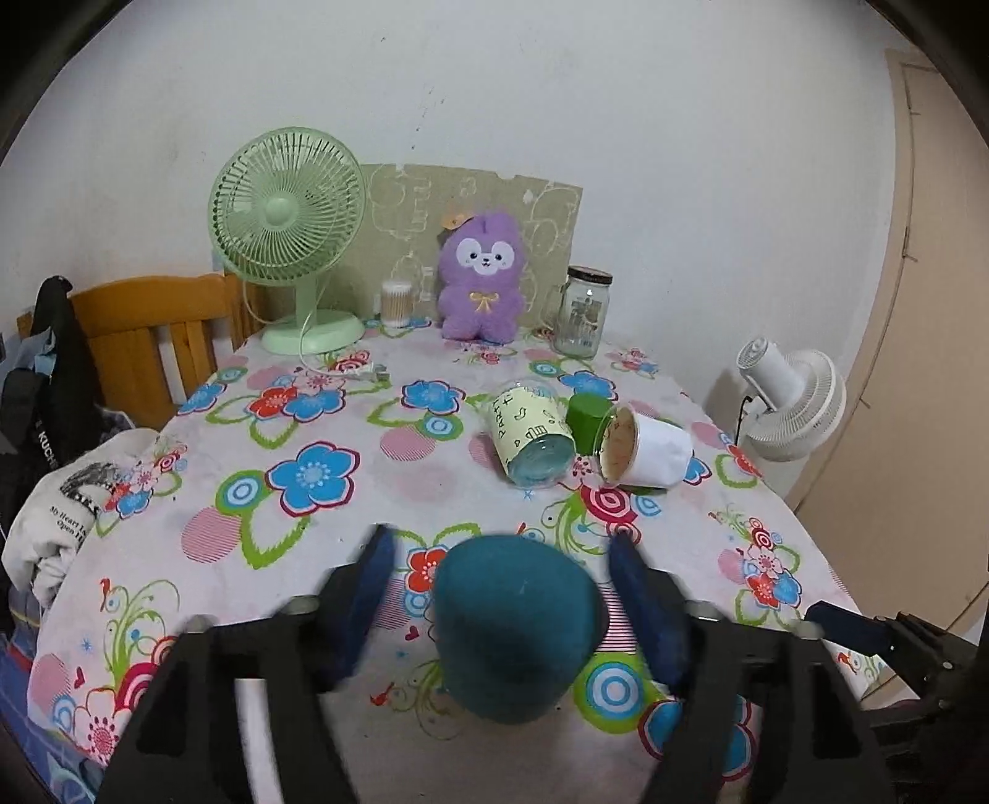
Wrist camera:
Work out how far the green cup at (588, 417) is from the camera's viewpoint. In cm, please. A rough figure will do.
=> About 36 cm.
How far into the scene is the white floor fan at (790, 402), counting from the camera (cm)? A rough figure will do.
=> Its depth is about 65 cm.
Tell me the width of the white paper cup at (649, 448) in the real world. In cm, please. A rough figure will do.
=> Around 6 cm across.
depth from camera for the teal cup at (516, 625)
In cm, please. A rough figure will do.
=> It's 11 cm away.
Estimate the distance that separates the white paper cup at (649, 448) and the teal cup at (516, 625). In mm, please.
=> approx 229 mm
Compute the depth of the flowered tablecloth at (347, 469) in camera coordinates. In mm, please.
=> Its depth is about 316 mm.
